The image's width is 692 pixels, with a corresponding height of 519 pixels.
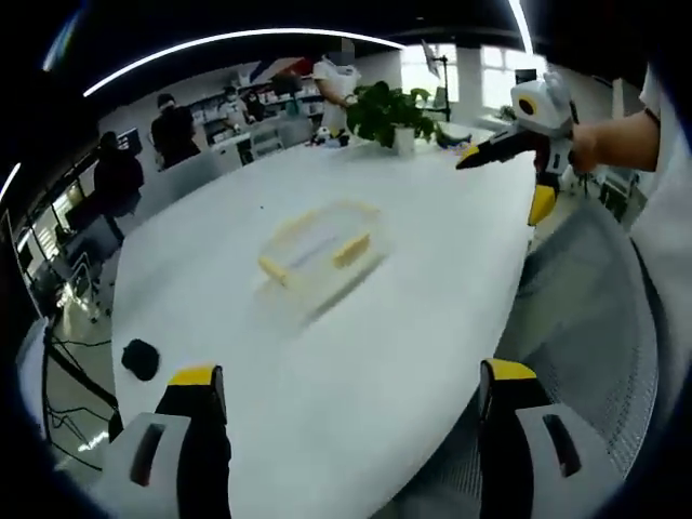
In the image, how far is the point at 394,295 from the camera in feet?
1.019

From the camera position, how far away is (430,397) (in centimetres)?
20.0

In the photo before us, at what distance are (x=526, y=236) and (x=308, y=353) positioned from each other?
18.18 inches

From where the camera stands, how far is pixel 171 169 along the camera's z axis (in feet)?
2.539

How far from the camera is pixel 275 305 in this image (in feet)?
1.039

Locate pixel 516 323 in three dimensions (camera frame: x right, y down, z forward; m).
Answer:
(0.241, 0.093, 0.265)

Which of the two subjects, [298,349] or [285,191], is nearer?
[298,349]

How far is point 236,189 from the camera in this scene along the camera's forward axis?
0.732 m

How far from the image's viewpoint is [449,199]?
0.509m

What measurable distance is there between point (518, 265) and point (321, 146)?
3.438ft

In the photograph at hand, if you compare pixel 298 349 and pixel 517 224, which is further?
pixel 517 224

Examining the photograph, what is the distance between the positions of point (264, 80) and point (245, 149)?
3.028m

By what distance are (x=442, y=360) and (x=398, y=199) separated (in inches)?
15.35

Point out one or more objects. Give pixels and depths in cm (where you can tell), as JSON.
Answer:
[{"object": "potted plant", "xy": [395, 114], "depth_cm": 69.3}, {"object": "white round table", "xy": [357, 357], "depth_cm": 24.8}, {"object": "clear plastic container", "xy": [319, 254]}]

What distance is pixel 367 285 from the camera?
1.084 ft

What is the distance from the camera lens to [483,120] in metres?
2.806

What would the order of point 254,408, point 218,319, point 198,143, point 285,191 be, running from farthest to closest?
1. point 198,143
2. point 285,191
3. point 218,319
4. point 254,408

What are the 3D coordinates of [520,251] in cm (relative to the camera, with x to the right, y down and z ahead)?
(31.7, -1.8, 34.7)
